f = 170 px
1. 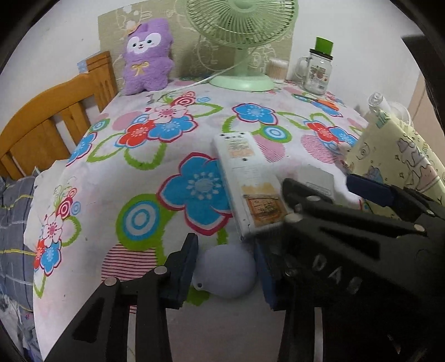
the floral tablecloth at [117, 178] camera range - 163 mm.
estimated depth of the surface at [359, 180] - 116 mm.
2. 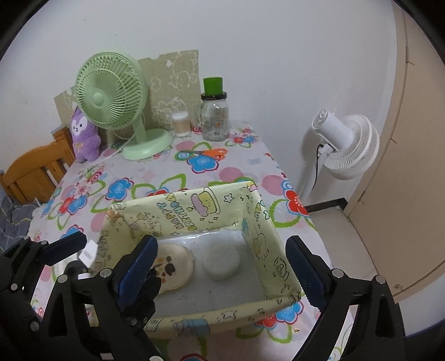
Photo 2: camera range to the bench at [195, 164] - 415 mm.
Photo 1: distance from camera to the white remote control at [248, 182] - 138 mm.
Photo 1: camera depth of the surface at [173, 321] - 90 mm.
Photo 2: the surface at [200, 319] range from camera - 107 mm.
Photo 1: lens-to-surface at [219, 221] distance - 139 mm.
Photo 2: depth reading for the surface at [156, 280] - 103 mm.
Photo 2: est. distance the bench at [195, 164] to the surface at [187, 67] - 335 mm.
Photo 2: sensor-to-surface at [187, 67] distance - 443 mm.
